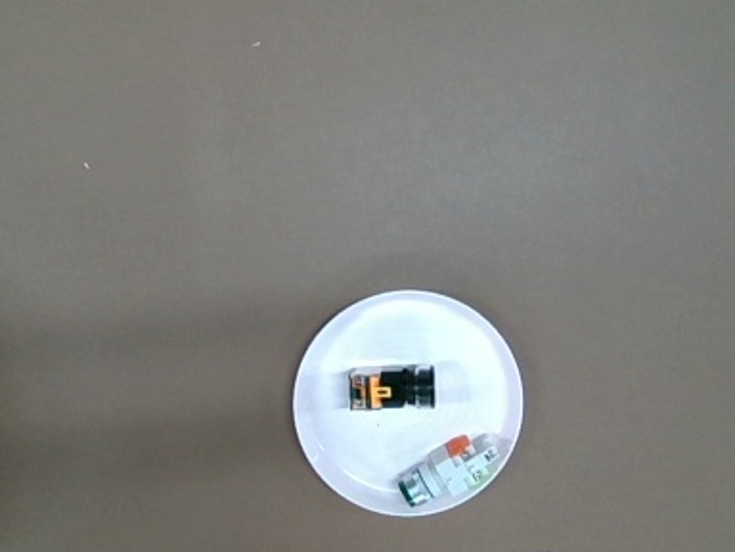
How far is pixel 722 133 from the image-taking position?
604mm

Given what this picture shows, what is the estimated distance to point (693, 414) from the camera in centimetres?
61.8

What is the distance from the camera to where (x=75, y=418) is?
0.605 meters

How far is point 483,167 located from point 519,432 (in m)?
0.219

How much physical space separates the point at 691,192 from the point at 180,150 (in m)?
0.414

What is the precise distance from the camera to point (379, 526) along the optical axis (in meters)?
0.617

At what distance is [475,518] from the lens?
619 millimetres

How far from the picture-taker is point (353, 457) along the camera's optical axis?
610 millimetres

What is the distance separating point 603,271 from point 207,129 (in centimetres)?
34.1

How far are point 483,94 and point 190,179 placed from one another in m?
0.244

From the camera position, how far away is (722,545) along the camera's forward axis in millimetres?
625

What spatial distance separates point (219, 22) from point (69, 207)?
7.53 inches

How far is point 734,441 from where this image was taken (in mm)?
620

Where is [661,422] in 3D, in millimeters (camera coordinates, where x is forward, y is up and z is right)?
(617, -122, 244)

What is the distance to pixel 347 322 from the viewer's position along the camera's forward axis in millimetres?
601

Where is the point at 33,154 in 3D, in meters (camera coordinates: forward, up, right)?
(0.592, 0.098, -0.270)

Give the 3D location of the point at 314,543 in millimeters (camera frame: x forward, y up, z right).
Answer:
(617, -226, -45)

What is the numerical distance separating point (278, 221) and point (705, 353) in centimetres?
36.8
